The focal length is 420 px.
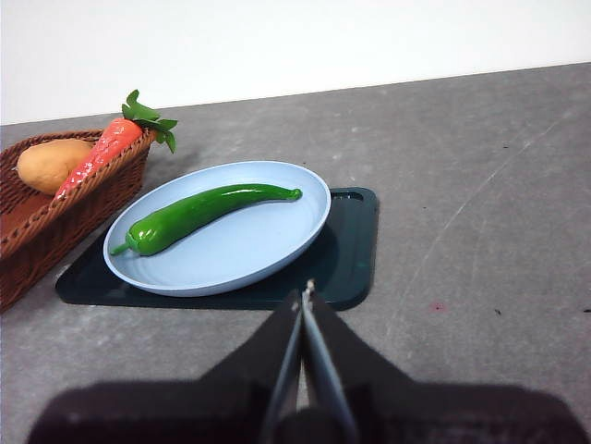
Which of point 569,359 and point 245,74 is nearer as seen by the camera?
point 569,359

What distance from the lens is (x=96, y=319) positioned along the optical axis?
321 millimetres

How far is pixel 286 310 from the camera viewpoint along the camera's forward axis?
0.111 metres

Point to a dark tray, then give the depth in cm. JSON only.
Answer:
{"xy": [355, 251], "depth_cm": 33.3}

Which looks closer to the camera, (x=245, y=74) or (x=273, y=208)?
(x=273, y=208)

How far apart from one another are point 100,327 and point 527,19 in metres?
0.669

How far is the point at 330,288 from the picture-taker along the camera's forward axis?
0.998 feet

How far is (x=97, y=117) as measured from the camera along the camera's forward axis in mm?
769

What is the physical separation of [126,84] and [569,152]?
68.6cm

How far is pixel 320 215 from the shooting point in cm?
35.9

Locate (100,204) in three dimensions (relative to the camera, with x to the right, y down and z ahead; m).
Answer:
(-0.205, -0.016, 0.423)

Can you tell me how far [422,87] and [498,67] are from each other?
0.120 metres

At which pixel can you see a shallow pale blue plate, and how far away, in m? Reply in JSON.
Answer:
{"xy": [232, 254], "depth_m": 0.353}

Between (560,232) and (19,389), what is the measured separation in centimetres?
39.8

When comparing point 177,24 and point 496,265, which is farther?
point 177,24

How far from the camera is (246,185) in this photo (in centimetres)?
40.6

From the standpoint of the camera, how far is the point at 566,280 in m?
0.278

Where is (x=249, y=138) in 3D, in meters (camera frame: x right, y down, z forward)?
(-0.075, -0.116, 0.585)

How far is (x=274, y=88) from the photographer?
2.337 ft
